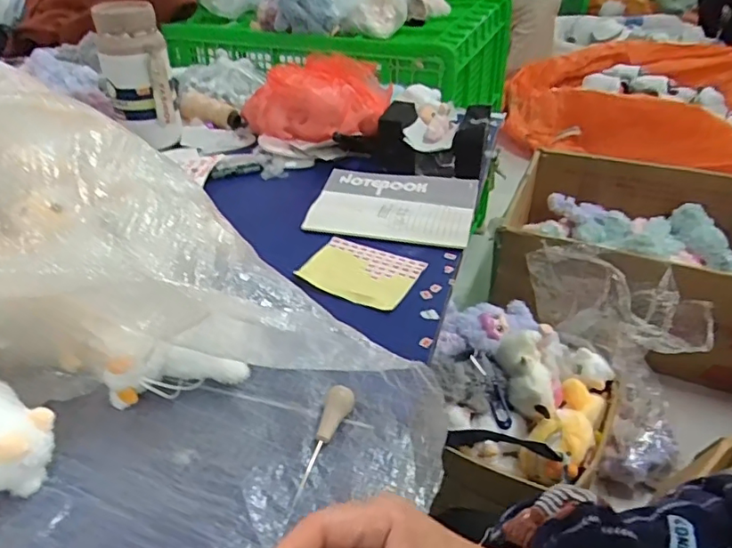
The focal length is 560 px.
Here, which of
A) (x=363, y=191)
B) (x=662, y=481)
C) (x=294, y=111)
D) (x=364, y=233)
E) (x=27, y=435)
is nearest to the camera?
(x=27, y=435)

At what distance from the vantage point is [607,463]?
3.217 ft

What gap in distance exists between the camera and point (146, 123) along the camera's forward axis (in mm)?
839

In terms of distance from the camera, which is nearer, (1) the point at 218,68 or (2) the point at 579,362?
(2) the point at 579,362

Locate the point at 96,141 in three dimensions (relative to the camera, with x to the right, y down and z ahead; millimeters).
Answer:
(-215, -106, 446)

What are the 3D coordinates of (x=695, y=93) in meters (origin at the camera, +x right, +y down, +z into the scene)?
(1.387, -0.758, 2.347)

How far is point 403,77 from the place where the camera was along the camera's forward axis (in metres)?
1.02

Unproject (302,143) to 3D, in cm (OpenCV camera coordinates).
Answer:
(-9.4, -19.3, 82.4)

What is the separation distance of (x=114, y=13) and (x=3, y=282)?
534 millimetres

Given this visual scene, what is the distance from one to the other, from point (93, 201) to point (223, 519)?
9.98 inches

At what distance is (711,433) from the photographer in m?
1.16

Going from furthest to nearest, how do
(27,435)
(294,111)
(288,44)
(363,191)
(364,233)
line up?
(288,44)
(294,111)
(363,191)
(364,233)
(27,435)

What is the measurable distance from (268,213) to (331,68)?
291mm

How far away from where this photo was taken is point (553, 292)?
97.7 centimetres

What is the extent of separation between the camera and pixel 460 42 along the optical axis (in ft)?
3.42

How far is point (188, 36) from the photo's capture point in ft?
3.65

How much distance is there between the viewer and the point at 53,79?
90.5cm

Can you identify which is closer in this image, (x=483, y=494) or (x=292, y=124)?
(x=483, y=494)

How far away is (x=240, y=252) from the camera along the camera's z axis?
0.49 m

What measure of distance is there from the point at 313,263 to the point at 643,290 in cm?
64.1

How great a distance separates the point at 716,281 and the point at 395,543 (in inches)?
38.40

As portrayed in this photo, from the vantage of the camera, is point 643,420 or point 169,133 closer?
point 169,133

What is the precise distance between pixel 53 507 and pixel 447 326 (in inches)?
24.82
